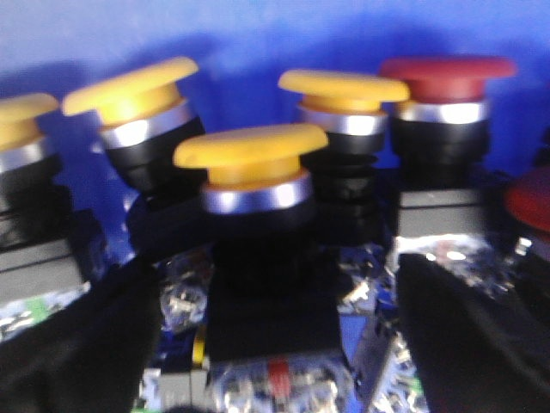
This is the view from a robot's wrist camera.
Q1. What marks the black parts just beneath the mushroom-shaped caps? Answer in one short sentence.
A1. A shiny silver band runs around each one just under the cap.

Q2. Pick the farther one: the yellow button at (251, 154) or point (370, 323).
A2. The more distant is point (370, 323).

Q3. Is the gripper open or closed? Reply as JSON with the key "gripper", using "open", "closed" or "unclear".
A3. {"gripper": "open"}

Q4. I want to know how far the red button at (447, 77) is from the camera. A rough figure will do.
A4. 10cm, roughly.

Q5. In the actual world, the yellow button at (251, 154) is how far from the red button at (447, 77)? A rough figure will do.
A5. My estimate is 5cm.

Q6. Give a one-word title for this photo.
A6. Buttons

